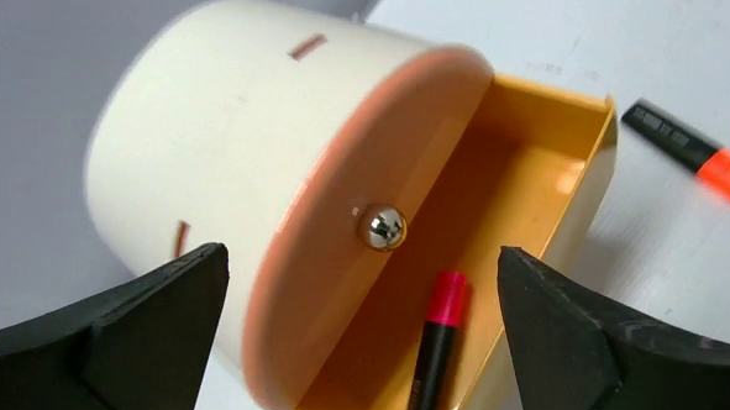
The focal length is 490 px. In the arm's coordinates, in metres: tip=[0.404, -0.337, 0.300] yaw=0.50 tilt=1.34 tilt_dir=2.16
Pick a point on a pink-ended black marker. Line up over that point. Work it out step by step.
Pink-ended black marker: pixel (432, 361)
Where the gripper would land: (475, 342)
Error right in the picture ≈ -0.025 m
Error up in the picture ≈ -0.012 m
Picture right, in the arm's axes = (cos(yaw), sin(yaw)) = (cos(0.50), sin(0.50)) = (0.878, 0.479)
Picture up, in the arm's axes = (-sin(yaw), cos(yaw)) = (-0.479, 0.878)
Move = error right × picture right + error up × picture up = -0.025 × (0.878, 0.479) + (-0.012) × (-0.479, 0.878) = (-0.016, -0.023) m
Target = tip + move = (0.404, -0.337) + (-0.016, -0.023) = (0.388, -0.360) m
Distance to move = √((-0.016)² + (-0.023)²) = 0.028 m
Lined up before moving (within 0.02 m)? 0.028 ≥ 0.02, so no
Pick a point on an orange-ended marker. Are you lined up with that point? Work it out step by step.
Orange-ended marker: pixel (696, 151)
Where the gripper would land: (475, 342)
Error right in the picture ≈ 0.165 m
Error up in the picture ≈ 0.141 m
Picture right, in the arm's axes = (cos(yaw), sin(yaw)) = (cos(0.50), sin(0.50)) = (0.878, 0.479)
Picture up, in the arm's axes = (-sin(yaw), cos(yaw)) = (-0.479, 0.878)
Move = error right × picture right + error up × picture up = 0.165 × (0.878, 0.479) + 0.141 × (-0.479, 0.878) = (0.077, 0.203) m
Target = tip + move = (0.404, -0.337) + (0.077, 0.203) = (0.481, -0.134) m
Distance to move = √(0.077² + 0.203²) = 0.217 m
Lined up (within 0.02 m)? 0.217 ≥ 0.02, so no
